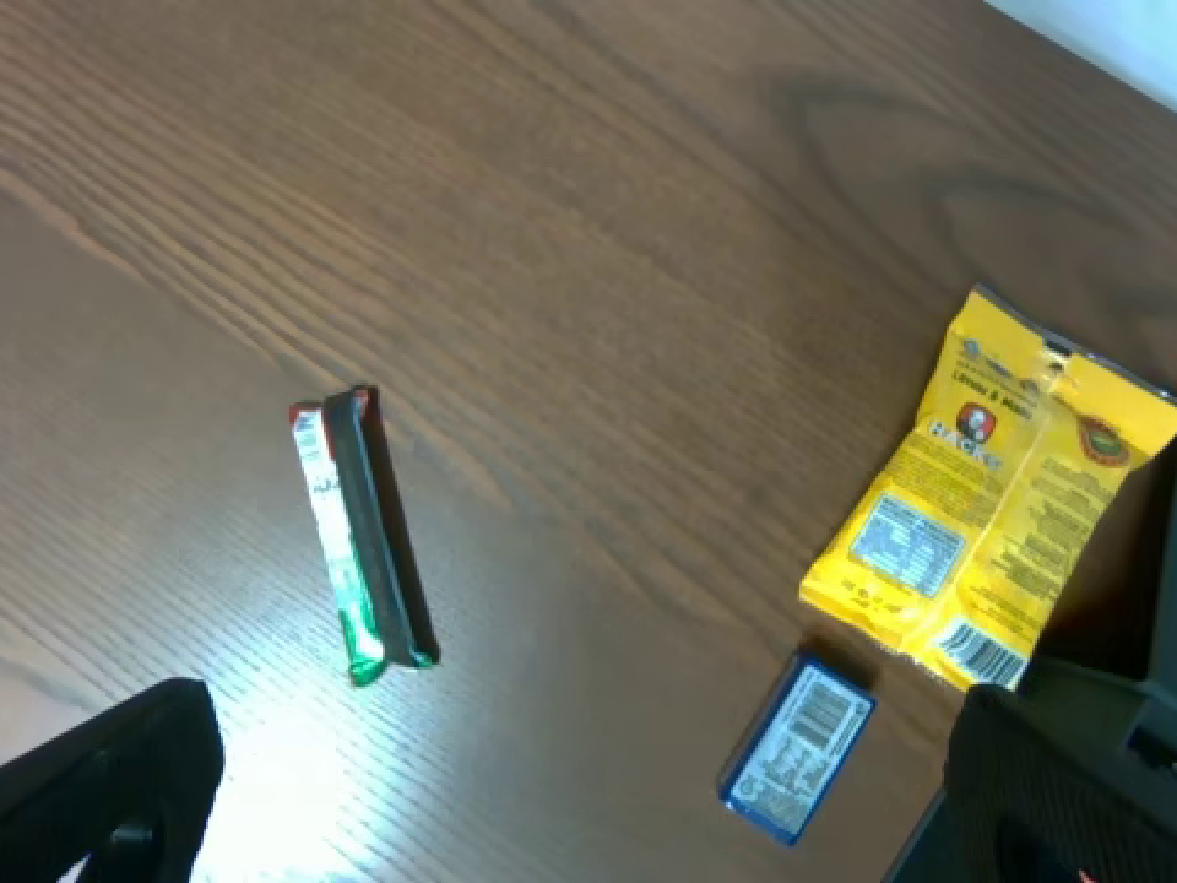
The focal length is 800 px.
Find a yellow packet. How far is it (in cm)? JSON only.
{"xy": [945, 565], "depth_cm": 35.9}
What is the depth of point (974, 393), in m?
0.366
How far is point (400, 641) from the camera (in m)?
0.368
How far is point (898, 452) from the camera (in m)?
0.365
